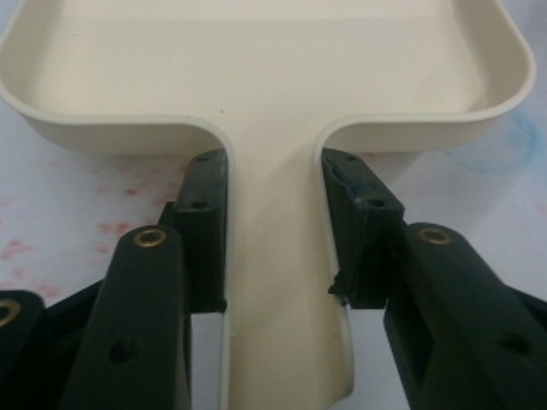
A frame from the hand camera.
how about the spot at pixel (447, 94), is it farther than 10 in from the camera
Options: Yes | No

No

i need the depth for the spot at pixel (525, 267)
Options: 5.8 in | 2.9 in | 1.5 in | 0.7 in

5.8 in

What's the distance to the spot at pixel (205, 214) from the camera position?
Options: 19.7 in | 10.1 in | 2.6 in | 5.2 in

2.6 in

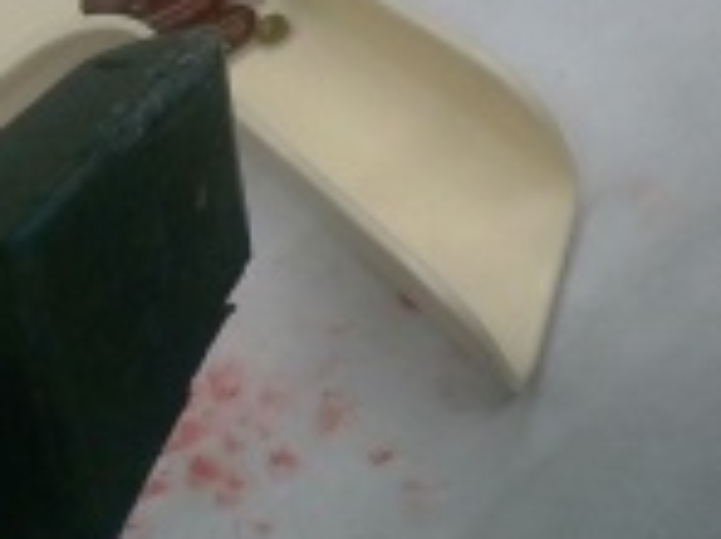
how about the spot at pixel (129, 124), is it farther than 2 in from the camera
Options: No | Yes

Yes

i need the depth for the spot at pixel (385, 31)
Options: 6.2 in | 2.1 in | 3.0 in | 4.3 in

6.2 in

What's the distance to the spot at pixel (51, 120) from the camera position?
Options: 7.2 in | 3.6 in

3.6 in

